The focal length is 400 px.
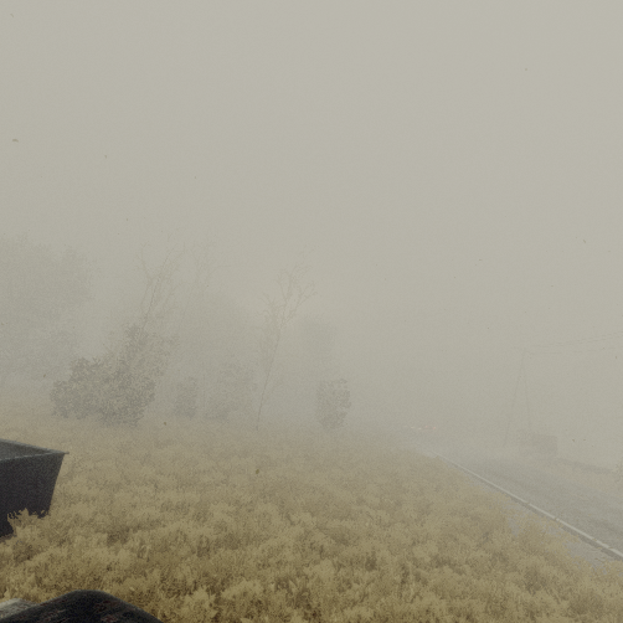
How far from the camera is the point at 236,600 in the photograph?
5.75 meters

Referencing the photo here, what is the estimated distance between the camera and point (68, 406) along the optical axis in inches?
926

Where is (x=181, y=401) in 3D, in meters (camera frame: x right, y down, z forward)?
(-9.83, 7.07, 30.77)

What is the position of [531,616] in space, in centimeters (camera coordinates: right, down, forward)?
(399, 553, 675)

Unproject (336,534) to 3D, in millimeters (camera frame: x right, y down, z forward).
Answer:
(619, 5225, 9014)

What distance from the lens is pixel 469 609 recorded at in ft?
20.6

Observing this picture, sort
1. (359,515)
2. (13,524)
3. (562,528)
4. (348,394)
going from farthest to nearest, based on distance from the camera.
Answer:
(348,394) → (562,528) → (359,515) → (13,524)

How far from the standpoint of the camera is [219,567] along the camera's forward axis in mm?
6368

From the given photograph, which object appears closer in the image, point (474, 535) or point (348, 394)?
point (474, 535)

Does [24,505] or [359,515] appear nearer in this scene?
[24,505]

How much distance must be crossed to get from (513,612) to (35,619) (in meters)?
6.57

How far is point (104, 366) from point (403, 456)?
60.9ft

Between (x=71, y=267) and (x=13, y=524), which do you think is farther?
(x=71, y=267)

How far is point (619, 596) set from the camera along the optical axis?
6.82 meters

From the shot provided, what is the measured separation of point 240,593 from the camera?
5792 mm

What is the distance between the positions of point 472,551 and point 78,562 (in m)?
8.20

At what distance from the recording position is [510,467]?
25873 millimetres

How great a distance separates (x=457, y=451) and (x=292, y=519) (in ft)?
89.4

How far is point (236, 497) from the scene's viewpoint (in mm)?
10454

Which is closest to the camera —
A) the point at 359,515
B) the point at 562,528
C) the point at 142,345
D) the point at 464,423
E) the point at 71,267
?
the point at 359,515
